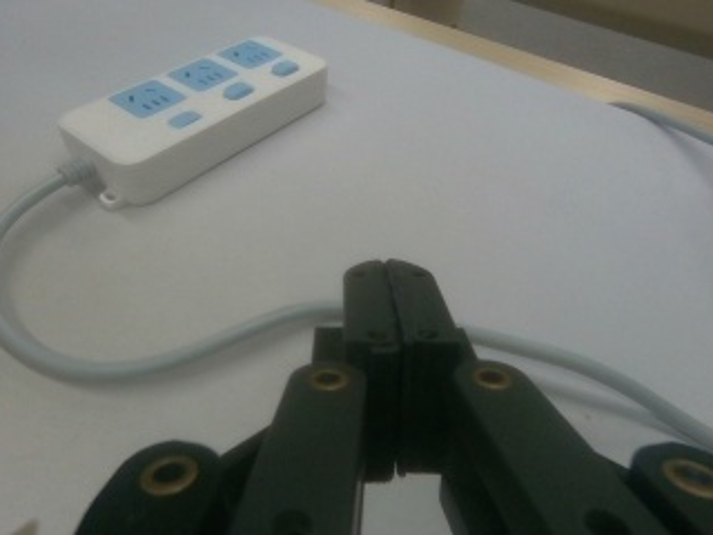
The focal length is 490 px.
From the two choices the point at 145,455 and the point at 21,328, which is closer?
the point at 145,455

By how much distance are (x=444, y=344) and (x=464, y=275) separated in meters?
0.174

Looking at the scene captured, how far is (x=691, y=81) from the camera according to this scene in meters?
1.866

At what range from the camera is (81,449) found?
0.174 m

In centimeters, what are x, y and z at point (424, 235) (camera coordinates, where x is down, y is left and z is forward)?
(-1.8, -3.7, 26.6)

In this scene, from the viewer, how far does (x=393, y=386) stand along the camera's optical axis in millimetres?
81

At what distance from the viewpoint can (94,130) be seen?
0.258 m

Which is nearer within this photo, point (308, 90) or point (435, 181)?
point (435, 181)

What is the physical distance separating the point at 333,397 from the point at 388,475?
2.4cm

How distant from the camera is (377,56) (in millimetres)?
409

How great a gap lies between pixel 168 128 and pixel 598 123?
0.300 meters

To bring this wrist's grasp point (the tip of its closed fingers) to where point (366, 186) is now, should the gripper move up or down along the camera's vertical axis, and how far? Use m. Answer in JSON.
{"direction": "up", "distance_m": 0.055}

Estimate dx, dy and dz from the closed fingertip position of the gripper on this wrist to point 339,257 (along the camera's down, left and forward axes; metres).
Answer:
(-0.012, 0.014, 0.137)

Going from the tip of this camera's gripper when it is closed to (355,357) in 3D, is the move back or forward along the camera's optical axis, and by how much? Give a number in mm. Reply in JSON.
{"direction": "back", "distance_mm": 32}

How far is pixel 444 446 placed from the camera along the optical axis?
80mm

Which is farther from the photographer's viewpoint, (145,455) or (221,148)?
(221,148)

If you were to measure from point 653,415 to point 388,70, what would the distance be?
0.308 meters

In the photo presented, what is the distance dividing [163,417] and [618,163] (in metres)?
0.314

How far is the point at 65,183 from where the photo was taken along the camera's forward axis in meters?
0.250

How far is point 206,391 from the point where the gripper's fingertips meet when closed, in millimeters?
113

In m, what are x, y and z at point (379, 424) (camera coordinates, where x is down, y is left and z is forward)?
(0.026, -0.004, 0.081)

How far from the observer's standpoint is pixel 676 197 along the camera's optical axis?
307 mm

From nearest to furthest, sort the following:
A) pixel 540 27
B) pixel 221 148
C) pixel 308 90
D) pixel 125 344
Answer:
pixel 125 344 → pixel 221 148 → pixel 308 90 → pixel 540 27

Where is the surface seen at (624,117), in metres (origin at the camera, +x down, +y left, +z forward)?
(-0.114, -0.203, 0.371)

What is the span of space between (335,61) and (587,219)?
0.772 feet

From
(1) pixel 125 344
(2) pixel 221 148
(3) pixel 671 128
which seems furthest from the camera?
(3) pixel 671 128

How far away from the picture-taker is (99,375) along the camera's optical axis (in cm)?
18.9
